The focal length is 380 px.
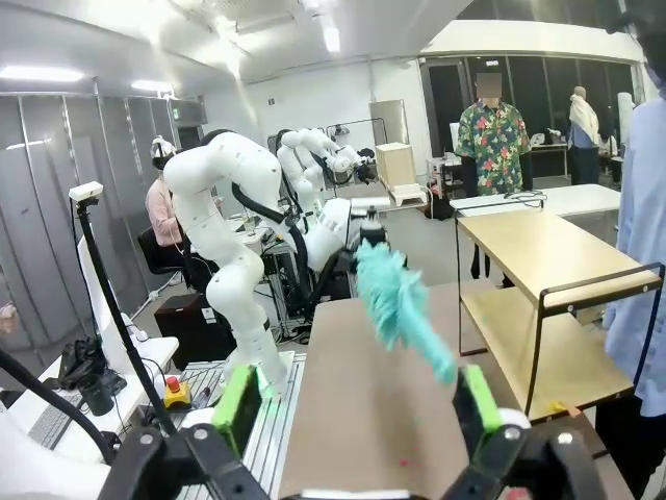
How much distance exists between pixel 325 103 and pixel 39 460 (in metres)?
5.14

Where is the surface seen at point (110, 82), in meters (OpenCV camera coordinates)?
(-2.355, -1.973, 3.449)

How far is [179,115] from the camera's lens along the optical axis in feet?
15.69

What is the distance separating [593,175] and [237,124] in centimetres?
459.8

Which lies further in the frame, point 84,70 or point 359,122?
point 359,122

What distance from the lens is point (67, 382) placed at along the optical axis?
42.38 inches

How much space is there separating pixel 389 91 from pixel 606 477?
198.58 inches

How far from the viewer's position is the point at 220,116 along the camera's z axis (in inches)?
198.66

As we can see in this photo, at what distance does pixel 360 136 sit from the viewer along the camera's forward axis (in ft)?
16.29

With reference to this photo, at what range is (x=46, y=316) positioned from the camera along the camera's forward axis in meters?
2.52

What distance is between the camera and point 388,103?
4734 millimetres

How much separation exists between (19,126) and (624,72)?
24.281 feet

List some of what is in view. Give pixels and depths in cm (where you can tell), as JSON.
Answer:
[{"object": "duster", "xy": [401, 306]}, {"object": "shelf", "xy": [557, 302], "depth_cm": 35.0}]

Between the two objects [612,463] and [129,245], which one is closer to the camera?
[612,463]

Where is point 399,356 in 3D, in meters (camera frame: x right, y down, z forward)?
(0.186, 0.234, 0.895)

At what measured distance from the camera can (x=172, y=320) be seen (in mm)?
2339

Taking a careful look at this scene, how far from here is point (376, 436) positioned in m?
0.67

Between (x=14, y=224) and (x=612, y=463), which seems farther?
(x=14, y=224)
